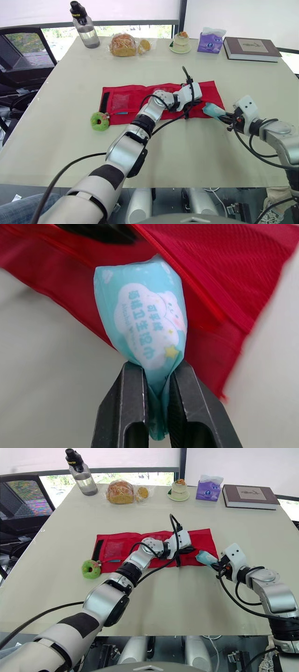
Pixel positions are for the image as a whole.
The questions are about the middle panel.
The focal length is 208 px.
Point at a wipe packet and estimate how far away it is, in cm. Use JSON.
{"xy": [142, 320], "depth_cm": 7.4}
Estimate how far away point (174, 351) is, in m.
0.071
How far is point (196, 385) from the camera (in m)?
0.067
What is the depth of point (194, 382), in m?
0.068
